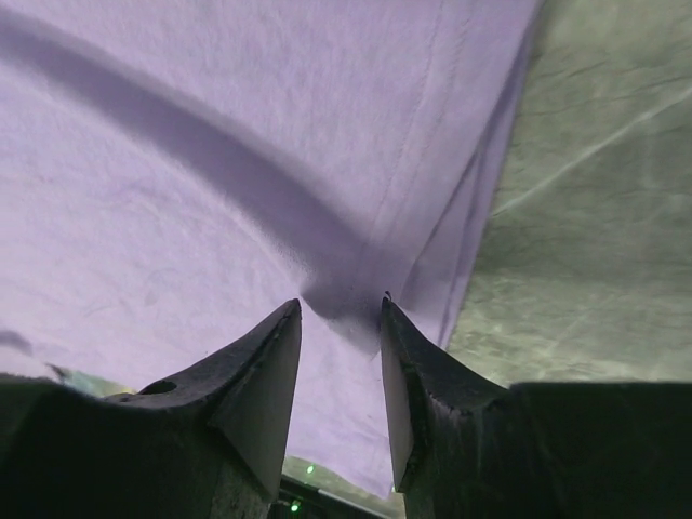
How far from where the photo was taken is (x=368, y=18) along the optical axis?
0.107 metres

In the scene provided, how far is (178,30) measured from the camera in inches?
5.07

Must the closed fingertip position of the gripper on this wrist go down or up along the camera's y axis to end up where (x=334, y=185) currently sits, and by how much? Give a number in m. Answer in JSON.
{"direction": "up", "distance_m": 0.044}

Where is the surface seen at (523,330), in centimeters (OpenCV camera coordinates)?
(6.7, 2.9, 16.7)

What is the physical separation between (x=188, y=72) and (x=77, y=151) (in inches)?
3.35

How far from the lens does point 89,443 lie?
39 mm

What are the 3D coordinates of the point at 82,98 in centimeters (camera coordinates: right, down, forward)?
(-10.5, -6.1, 16.3)

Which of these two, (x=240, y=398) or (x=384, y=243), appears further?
(x=384, y=243)

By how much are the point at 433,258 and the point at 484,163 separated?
0.142ft

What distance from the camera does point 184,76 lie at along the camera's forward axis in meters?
0.141

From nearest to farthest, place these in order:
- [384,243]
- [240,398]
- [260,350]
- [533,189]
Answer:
[240,398]
[260,350]
[533,189]
[384,243]

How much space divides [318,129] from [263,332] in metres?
0.067

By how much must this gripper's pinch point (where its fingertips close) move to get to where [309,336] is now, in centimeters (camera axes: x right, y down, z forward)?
(-1.8, 2.3, 7.1)

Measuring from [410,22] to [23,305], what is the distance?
40.0cm

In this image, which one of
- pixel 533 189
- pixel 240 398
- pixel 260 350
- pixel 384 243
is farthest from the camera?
pixel 384 243

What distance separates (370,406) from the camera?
0.246 m

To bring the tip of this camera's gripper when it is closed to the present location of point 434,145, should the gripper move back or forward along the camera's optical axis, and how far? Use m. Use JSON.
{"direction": "back", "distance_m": 0.025}

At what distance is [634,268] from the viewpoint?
0.428 feet

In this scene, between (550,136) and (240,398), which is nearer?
(240,398)

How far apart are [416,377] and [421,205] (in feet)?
0.237

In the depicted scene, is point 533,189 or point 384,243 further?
point 384,243

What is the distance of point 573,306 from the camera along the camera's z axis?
0.149 meters

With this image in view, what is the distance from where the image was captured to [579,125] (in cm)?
10.8

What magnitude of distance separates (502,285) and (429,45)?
0.087 metres

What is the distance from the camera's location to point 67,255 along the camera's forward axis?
26.2cm

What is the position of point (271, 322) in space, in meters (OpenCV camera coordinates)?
(-0.023, 0.019, 0.121)

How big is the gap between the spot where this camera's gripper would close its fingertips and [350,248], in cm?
2.9
